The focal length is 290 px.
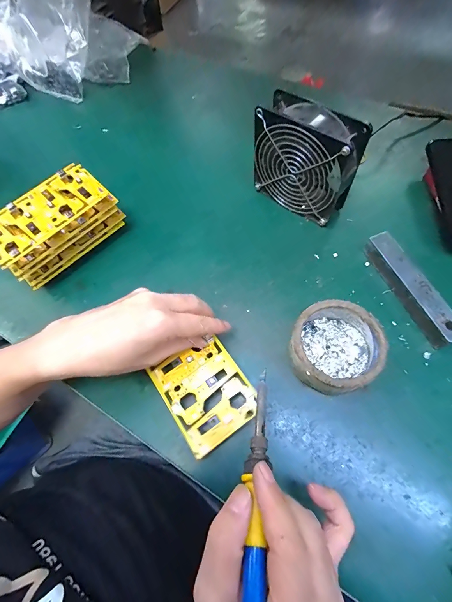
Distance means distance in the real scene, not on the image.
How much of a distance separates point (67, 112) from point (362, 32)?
2.400 m

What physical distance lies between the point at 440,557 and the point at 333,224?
34.5 centimetres

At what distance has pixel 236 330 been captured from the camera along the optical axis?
0.340 meters

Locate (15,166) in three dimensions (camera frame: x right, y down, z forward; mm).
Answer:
(-379, -241, 529)

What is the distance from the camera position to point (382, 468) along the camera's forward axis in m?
0.271

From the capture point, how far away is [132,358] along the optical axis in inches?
9.79

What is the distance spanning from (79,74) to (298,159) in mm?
491

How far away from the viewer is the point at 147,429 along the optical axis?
30.5 centimetres

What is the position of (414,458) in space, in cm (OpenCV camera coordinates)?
(17.4, 14.6, 27.3)

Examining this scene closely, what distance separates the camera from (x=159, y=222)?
0.417 metres

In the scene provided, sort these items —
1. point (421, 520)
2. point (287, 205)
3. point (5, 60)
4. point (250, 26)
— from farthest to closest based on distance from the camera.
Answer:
point (250, 26), point (5, 60), point (287, 205), point (421, 520)

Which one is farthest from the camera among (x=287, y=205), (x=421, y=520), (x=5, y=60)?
(x=5, y=60)

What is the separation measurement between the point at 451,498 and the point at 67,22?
2.892ft

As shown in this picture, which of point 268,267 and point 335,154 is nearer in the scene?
point 335,154

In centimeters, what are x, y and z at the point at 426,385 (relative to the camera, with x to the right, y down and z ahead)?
(20.0, 8.5, 29.5)

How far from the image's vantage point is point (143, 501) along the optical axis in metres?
0.369

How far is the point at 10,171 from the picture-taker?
1.737ft

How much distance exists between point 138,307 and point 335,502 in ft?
0.694

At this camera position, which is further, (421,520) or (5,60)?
(5,60)

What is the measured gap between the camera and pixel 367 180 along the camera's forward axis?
0.422 m

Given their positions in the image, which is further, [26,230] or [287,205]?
[287,205]

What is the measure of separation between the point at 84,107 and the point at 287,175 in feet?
1.446

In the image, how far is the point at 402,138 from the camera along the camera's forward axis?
1.461 ft
